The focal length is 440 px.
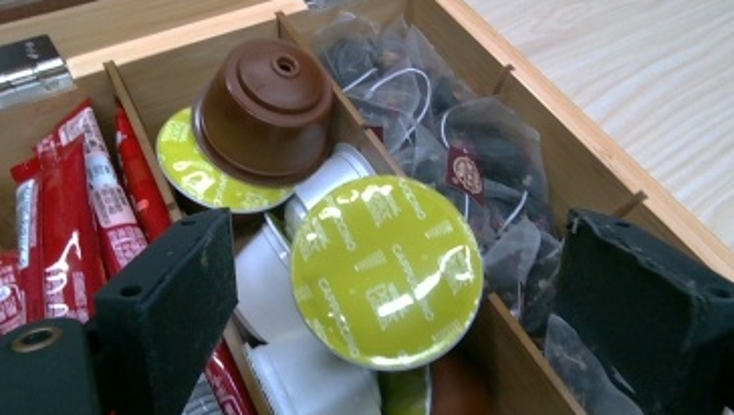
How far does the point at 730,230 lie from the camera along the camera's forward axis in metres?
0.238

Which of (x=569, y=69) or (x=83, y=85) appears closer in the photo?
(x=83, y=85)

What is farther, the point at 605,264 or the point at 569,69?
the point at 569,69

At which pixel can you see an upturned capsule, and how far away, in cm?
(265, 111), 14.1 cm

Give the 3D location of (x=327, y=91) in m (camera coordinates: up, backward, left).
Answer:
(0.041, -0.154, 0.014)

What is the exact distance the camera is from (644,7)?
341 mm

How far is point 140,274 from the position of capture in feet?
0.223

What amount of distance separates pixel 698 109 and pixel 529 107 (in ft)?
0.617

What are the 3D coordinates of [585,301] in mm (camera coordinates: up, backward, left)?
(-19, -88, -44)

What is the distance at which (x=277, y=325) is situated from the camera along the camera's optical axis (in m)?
0.147

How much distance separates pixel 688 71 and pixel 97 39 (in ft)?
1.169

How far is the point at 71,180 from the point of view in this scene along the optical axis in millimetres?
131

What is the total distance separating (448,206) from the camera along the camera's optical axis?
0.129 m

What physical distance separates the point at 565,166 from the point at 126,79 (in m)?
0.176

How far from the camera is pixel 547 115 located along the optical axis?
17.1 centimetres

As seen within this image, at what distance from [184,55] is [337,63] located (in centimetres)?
6.3

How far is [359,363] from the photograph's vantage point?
0.113 meters

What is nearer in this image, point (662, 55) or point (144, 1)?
point (144, 1)
